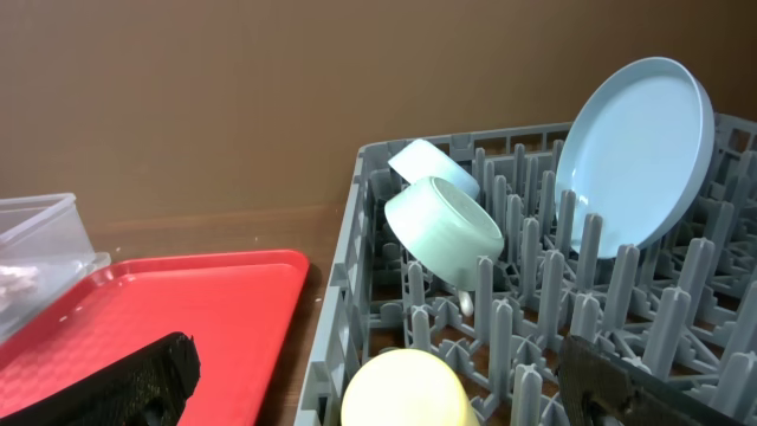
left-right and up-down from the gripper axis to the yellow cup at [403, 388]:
1.3cm right and 7.8cm down
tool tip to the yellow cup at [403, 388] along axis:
5.7cm
